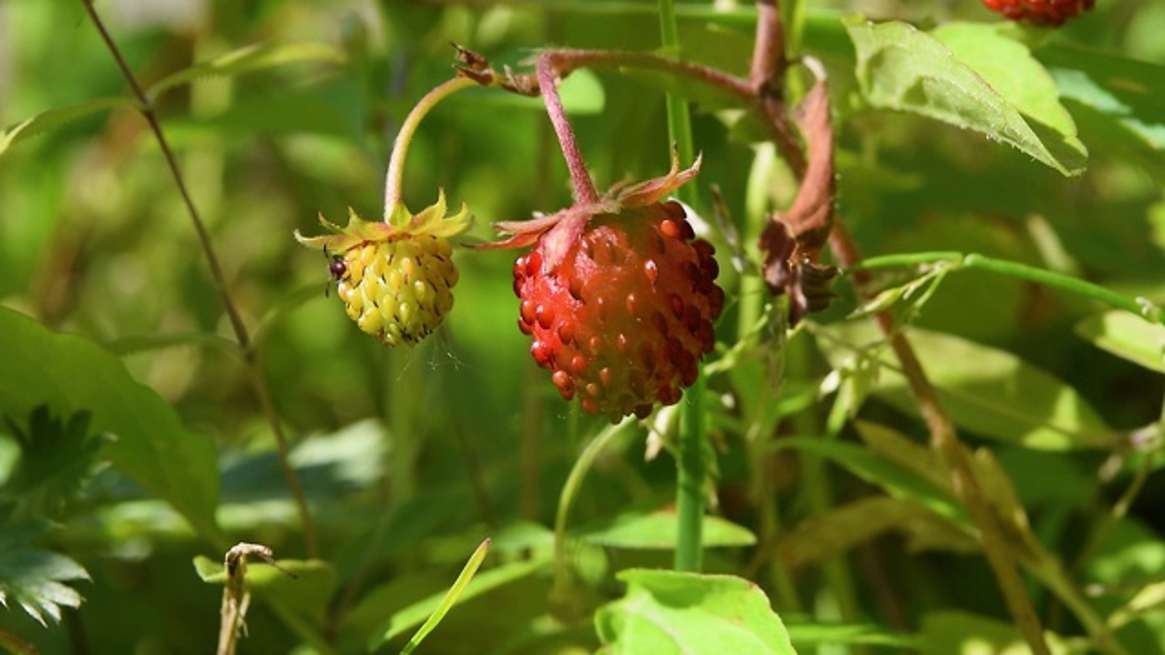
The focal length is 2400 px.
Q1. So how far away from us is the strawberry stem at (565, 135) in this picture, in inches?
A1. 5.8 in

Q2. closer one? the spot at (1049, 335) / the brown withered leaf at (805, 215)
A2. The brown withered leaf at (805, 215)

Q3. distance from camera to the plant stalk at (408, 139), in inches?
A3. 6.0 in

